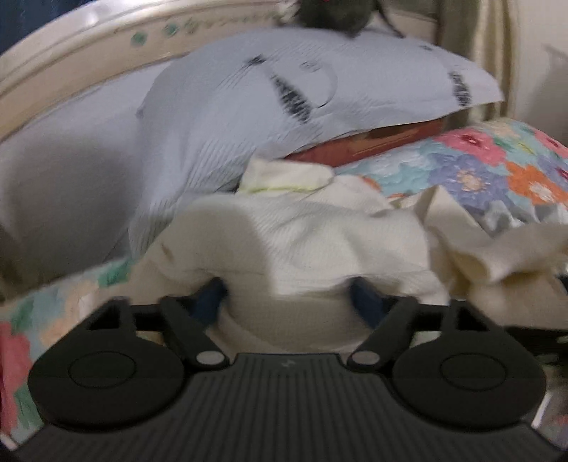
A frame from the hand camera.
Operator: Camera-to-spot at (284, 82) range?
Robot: 26.3cm.
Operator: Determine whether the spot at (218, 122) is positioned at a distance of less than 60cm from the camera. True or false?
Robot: True.
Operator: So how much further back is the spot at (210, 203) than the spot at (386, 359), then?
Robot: 9.3cm.
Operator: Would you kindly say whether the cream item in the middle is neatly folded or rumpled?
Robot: Rumpled
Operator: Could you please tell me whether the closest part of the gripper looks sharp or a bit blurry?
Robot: A bit blurry
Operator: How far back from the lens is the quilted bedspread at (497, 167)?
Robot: 34.0cm.
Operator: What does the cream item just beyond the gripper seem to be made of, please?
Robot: Soft fabric
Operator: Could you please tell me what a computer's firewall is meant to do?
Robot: Block unwanted network traffic
